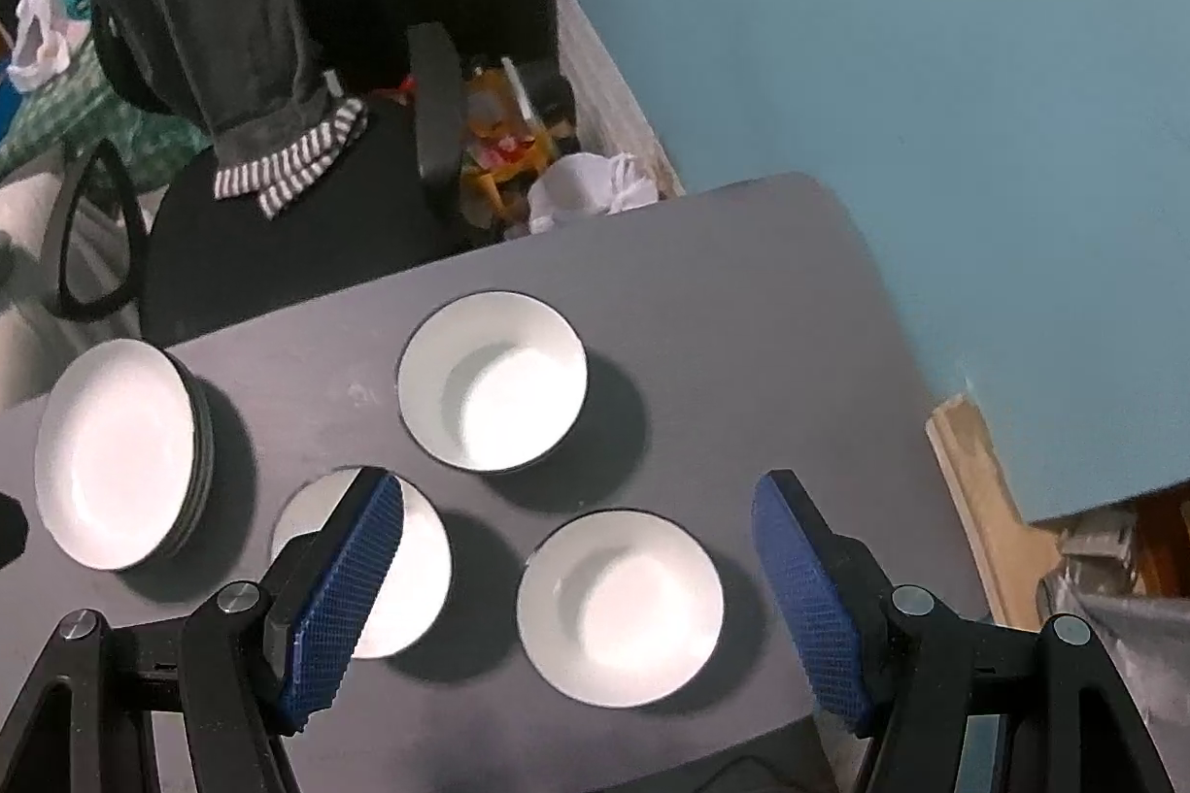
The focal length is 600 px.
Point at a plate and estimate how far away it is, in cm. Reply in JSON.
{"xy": [115, 463], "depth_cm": 34.9}
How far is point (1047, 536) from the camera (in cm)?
29.6
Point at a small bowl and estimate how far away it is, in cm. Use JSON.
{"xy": [493, 371], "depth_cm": 38.7}
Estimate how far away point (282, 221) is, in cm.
71.0
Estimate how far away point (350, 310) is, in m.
0.414
